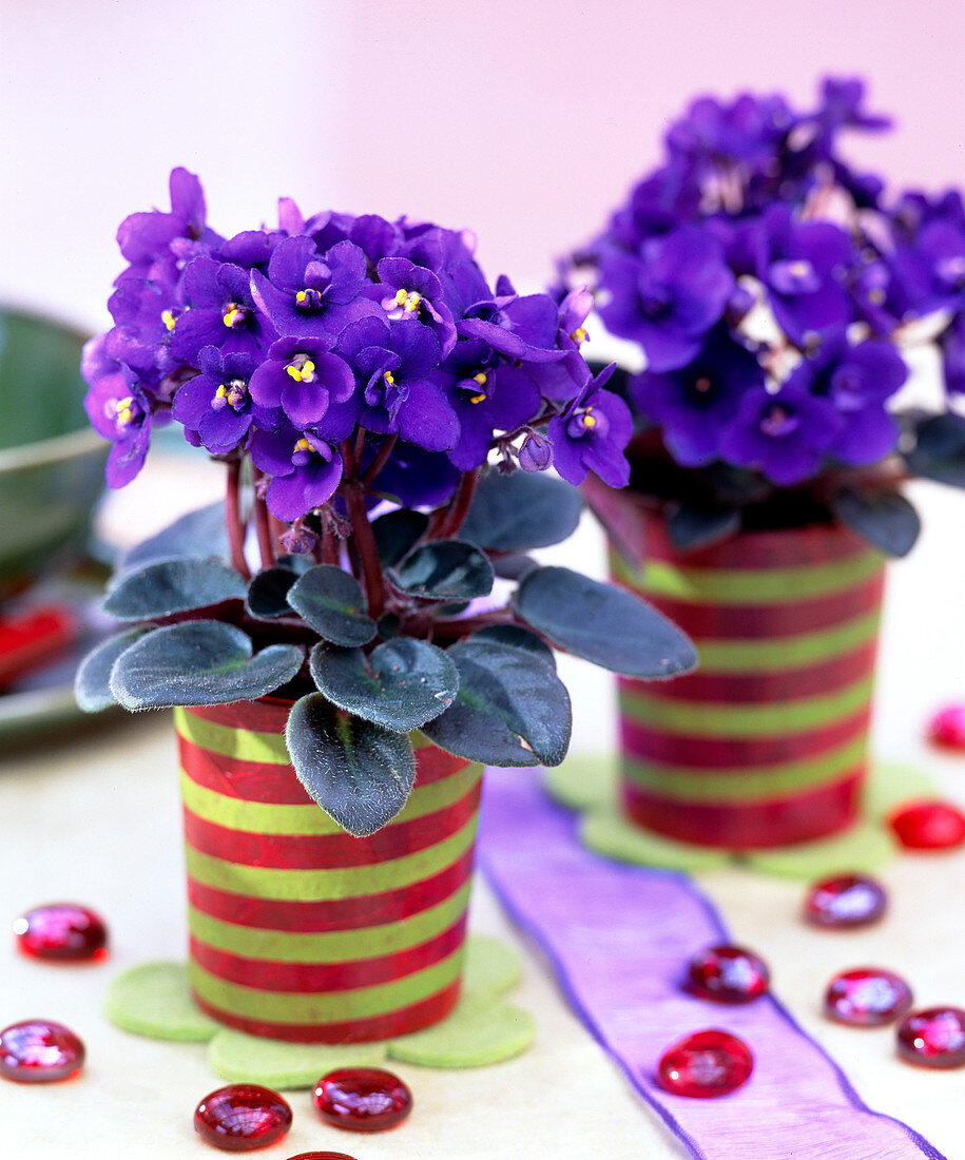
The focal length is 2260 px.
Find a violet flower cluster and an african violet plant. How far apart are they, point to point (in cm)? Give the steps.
Violet flower cluster: pixel (344, 355), depth ~ 51.5 cm
African violet plant: pixel (360, 495), depth ~ 54.7 cm
Offset in the image plane ~ 3.1 cm
Depth offset = 54.7 - 51.5 = 3.2 cm
Total distance = sqrt(offset in the image plane**2 + depth offset**2) = sqrt(3.1**2 + 3.2**2) = 4.5 cm
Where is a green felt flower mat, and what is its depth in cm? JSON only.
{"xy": [300, 1060], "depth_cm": 57.3}
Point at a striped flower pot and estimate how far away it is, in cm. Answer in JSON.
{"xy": [319, 889], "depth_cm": 56.8}
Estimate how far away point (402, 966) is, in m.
0.58
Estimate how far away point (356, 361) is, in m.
0.51
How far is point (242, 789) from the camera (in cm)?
56.6
